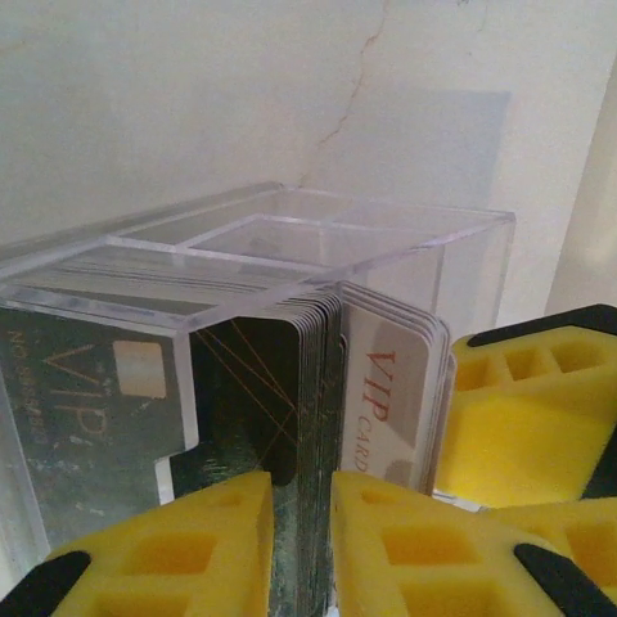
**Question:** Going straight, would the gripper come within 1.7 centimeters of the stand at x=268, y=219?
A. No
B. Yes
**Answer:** A

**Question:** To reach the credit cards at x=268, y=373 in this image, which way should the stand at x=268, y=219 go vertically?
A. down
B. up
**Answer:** A

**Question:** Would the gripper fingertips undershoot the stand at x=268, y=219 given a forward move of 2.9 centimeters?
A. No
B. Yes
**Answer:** B

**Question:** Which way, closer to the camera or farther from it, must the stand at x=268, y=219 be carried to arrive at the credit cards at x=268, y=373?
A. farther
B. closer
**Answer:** B

